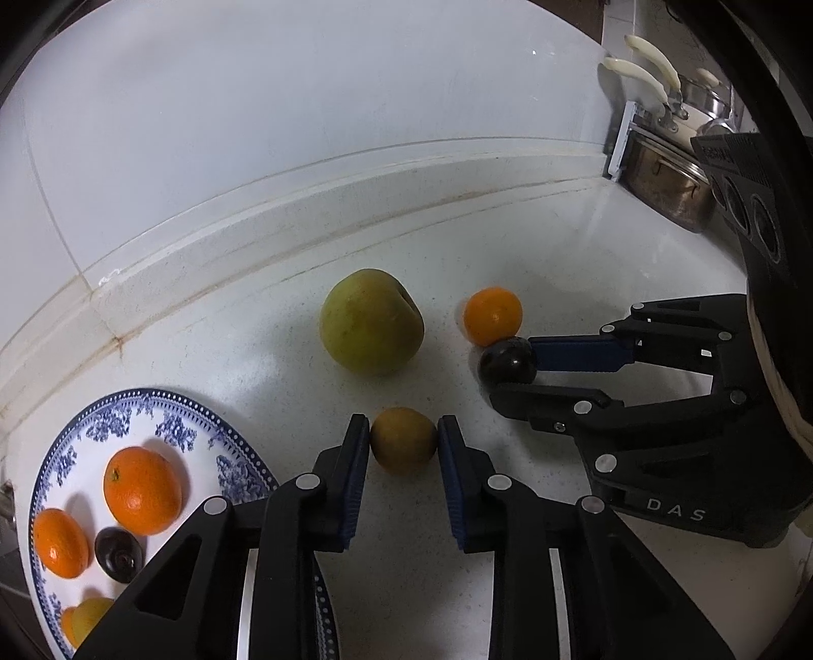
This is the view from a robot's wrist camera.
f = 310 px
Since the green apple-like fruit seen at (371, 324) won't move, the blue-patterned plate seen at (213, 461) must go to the right in the image to meet it.
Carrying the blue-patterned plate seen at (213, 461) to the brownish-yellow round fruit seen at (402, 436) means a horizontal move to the right in the frame.
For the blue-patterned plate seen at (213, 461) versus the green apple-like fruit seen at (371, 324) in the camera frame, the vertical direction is down.
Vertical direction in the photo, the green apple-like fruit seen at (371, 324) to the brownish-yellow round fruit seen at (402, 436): down.
